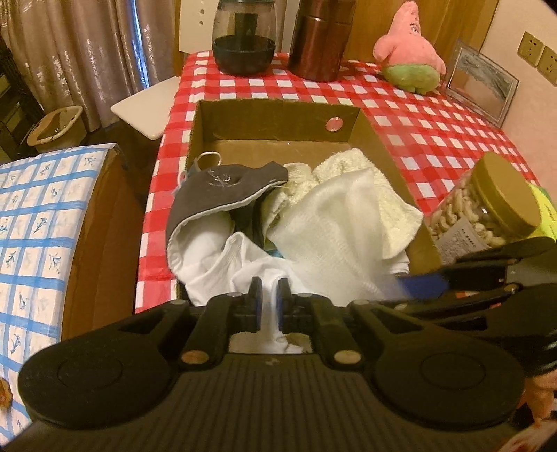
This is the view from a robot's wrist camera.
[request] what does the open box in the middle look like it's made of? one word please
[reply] cardboard
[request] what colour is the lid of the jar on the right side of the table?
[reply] the jar's lid is a golden brown.
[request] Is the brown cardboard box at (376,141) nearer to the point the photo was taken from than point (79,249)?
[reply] yes
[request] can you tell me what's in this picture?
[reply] a black gripper is over an open cardboard box stuffed with crumpled packing material, on a table with a checked cloth and a few jars and a plush toy around it.
